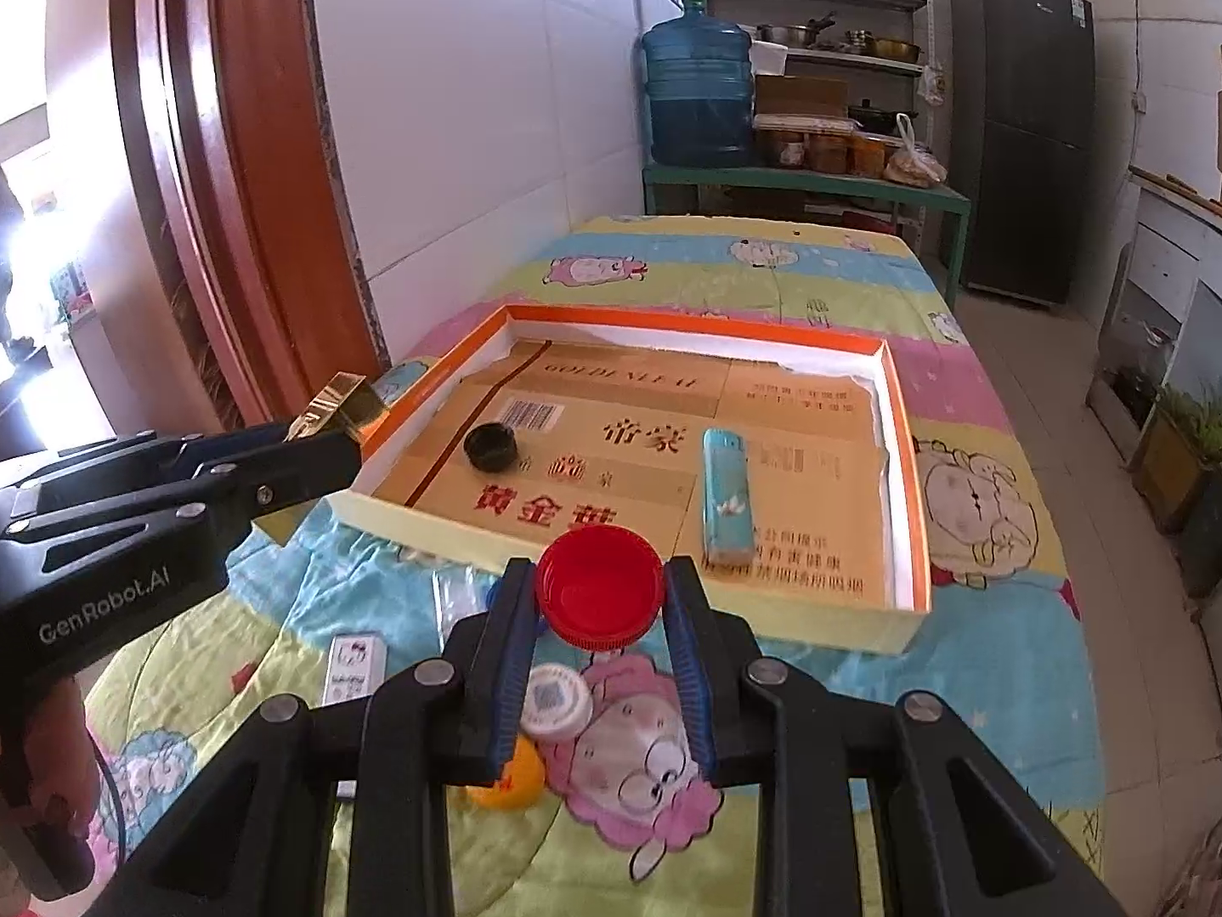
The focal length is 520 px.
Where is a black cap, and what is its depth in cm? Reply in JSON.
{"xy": [490, 448], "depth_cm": 29.8}
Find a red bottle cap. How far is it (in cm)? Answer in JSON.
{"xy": [601, 588], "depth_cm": 12.1}
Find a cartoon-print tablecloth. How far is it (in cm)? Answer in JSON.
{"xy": [822, 269], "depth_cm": 53.7}
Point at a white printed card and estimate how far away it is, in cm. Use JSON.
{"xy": [354, 665], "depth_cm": 19.1}
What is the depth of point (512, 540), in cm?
21.4
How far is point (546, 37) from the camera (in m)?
0.595
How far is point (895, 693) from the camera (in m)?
0.169
